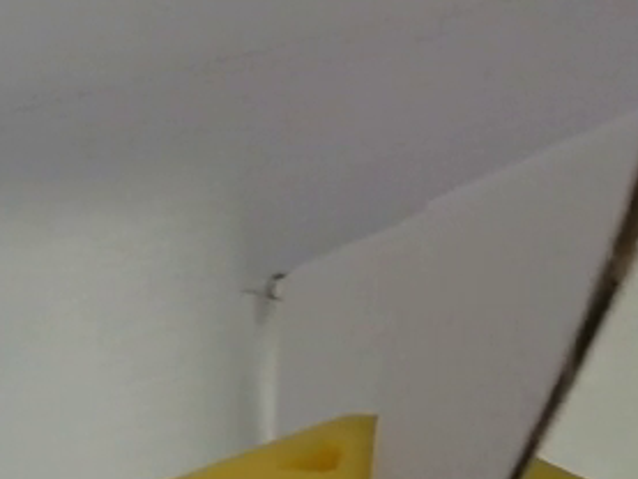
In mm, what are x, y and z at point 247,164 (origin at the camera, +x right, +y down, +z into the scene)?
(-18, -19, 233)

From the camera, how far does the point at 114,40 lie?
23.2 centimetres

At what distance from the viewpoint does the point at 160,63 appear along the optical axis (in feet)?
0.76

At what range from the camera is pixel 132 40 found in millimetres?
233

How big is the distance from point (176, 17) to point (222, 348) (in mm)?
86

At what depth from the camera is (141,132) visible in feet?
0.76

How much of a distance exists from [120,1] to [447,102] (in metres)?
0.09

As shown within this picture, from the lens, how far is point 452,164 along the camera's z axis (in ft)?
0.78

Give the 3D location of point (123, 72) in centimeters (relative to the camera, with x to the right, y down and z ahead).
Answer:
(-5.0, -4.3, 23.2)

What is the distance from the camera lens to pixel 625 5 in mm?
249

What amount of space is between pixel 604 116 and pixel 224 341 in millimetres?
119

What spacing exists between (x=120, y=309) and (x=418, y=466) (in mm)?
157

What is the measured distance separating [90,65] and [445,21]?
9.5cm

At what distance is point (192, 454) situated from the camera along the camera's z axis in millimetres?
224

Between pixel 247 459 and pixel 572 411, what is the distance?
6.69 inches

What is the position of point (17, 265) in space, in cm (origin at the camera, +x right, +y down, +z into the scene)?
(-7.2, 0.6, 22.4)

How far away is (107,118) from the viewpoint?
0.23m

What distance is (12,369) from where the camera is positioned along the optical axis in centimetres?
22.2
